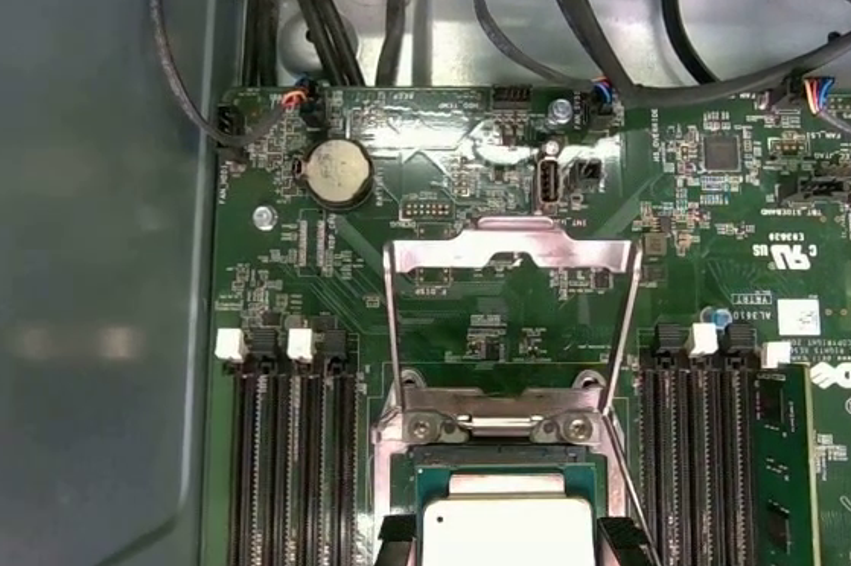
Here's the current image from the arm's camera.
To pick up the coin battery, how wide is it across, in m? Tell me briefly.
Looks like 0.021 meters.

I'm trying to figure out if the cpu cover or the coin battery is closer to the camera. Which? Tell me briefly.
Pretty sure it's the cpu cover.

